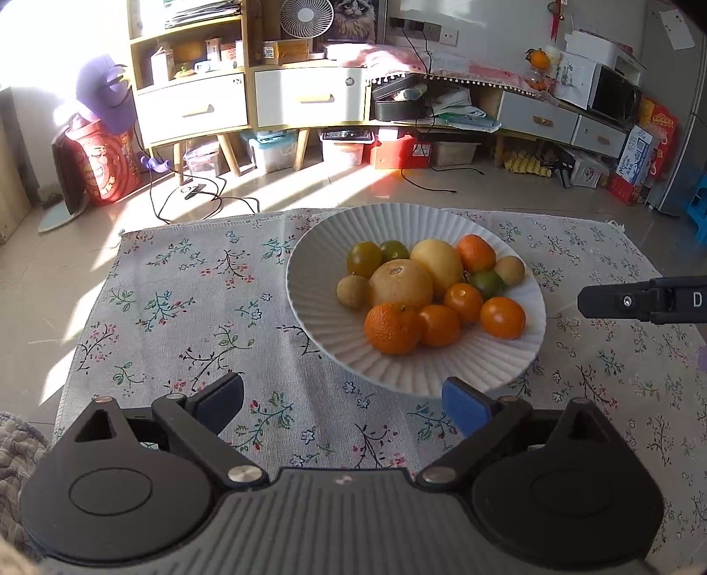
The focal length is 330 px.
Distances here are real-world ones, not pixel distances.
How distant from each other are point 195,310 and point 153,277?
2.83 inches

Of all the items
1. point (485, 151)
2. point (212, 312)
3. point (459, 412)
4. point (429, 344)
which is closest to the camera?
point (459, 412)

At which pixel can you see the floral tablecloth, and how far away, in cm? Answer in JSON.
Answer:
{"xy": [185, 309], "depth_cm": 26.3}

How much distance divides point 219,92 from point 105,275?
0.656 metres

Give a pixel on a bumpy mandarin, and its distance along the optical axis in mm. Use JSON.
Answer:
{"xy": [391, 328], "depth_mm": 207}

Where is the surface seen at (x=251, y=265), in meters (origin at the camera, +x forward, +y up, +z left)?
(0.302, 0.035, 0.086)

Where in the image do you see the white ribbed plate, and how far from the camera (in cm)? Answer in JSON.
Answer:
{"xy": [318, 319], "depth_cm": 22.5}

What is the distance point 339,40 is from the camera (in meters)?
0.945

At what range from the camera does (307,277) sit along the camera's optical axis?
253 mm

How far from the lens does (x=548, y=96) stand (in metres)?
1.003

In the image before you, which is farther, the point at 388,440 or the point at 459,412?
the point at 388,440

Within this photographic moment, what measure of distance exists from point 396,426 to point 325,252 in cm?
15.4

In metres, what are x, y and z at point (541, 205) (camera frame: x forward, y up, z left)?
(1.107, 0.394, -0.798)

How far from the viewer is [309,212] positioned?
366 millimetres

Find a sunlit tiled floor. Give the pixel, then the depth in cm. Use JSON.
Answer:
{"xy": [309, 189], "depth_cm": 105.4}

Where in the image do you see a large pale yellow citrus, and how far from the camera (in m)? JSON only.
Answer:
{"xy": [401, 283], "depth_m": 0.239}

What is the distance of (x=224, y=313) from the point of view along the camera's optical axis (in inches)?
10.36

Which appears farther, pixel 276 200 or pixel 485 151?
pixel 485 151

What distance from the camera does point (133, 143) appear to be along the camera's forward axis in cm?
99.5

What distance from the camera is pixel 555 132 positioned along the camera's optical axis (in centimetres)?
109.7

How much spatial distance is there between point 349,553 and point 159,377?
225 millimetres

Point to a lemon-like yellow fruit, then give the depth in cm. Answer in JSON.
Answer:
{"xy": [437, 261], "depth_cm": 25.4}

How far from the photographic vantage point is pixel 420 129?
42.80 inches
